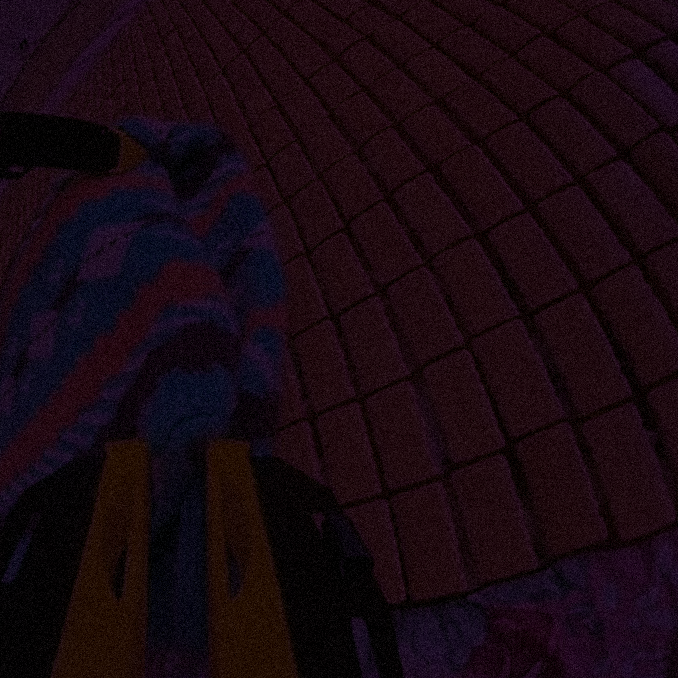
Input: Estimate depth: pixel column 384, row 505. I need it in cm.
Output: 18.4
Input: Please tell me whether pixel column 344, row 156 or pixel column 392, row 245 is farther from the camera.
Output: pixel column 344, row 156
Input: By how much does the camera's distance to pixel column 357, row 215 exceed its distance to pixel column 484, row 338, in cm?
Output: 5.6
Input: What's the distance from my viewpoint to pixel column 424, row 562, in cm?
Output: 16.7
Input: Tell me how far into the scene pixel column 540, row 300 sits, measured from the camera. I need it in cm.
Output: 18.6
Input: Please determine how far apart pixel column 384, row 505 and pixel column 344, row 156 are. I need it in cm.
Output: 19.4
